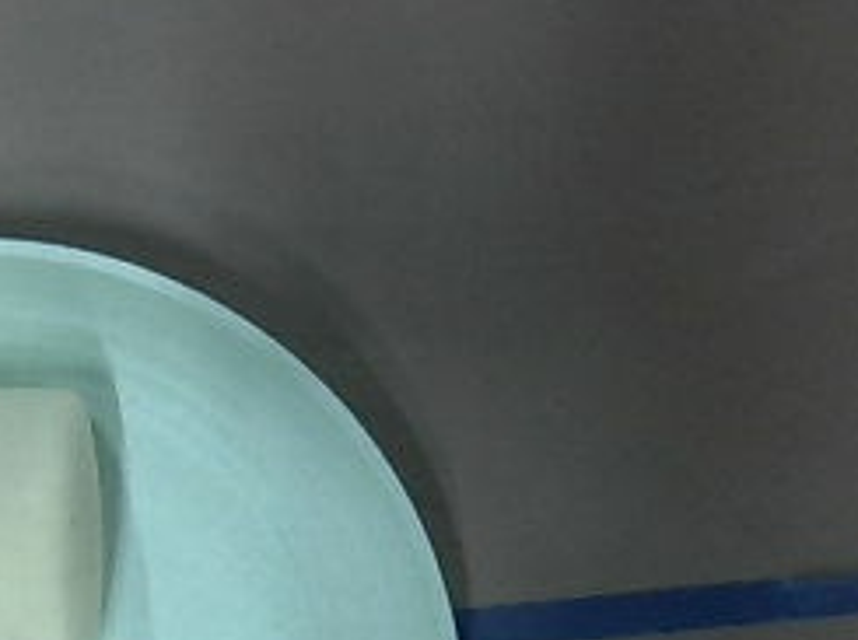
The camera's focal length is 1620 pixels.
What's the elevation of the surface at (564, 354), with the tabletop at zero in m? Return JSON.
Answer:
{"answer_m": 0.00}
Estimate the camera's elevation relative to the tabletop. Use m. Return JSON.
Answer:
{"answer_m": 0.35}
